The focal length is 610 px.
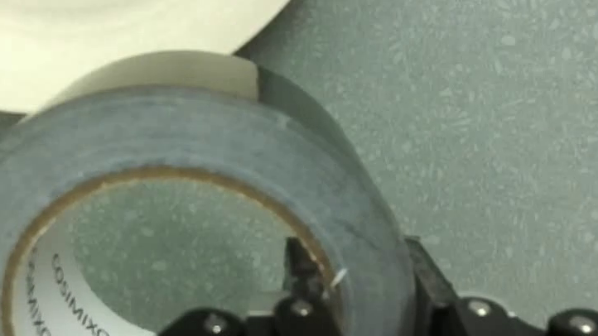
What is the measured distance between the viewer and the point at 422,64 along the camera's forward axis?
0.267 m

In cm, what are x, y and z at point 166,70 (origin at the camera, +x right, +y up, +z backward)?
(-2.9, 2.2, -13.4)

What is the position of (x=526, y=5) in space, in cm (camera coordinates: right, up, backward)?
(9.3, 6.7, -26.7)

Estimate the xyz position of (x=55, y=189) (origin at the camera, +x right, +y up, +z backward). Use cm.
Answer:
(-5.1, -0.4, -12.4)

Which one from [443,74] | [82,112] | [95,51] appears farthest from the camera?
[443,74]

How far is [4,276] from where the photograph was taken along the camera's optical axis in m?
0.130

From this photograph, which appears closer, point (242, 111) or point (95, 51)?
point (242, 111)

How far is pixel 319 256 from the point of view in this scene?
13.6cm

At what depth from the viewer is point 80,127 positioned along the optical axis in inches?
4.73

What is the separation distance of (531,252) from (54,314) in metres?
0.212

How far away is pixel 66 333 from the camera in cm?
16.4

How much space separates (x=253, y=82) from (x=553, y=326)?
81 millimetres

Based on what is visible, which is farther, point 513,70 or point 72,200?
point 513,70

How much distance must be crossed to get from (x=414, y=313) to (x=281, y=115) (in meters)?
0.058

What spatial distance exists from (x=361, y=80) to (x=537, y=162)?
8.6 cm

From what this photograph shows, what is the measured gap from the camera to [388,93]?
0.879 feet

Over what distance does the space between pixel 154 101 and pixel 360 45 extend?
15.9 centimetres

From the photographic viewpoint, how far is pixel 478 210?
280mm

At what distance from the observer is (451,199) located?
0.278 metres

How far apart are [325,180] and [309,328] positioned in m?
0.031

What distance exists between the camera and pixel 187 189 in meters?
0.267

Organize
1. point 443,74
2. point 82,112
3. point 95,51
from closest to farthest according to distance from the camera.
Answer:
1. point 82,112
2. point 95,51
3. point 443,74
